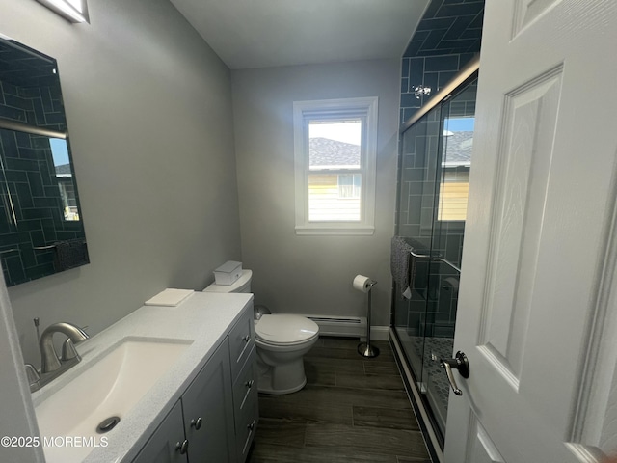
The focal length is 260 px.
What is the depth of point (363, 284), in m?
2.22
